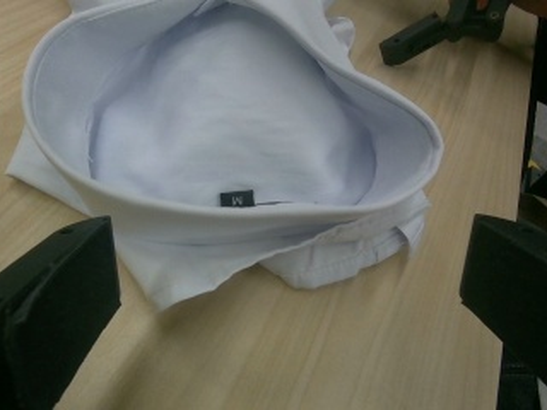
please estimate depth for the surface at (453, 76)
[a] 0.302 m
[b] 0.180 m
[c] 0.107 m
[a]
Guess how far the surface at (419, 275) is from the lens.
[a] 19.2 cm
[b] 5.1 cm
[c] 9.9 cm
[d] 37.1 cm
[a]
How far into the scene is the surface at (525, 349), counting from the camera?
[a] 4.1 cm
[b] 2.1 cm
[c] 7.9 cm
[c]
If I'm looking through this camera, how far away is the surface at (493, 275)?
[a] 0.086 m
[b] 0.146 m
[a]
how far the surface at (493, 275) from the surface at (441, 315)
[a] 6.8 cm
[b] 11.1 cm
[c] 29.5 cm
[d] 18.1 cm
[b]
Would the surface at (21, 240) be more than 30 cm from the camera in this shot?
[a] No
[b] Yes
[a]
